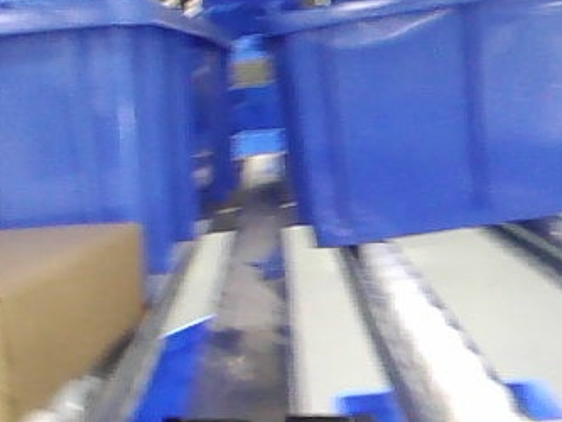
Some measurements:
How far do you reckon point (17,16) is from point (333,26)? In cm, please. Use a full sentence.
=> The straight-line distance between point (17,16) and point (333,26) is 22.9 centimeters.
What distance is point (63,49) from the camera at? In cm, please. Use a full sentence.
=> From where the picture was taken, point (63,49) is about 45.5 centimeters away.
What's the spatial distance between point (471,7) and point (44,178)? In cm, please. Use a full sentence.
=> Point (471,7) and point (44,178) are 31.5 centimeters apart.
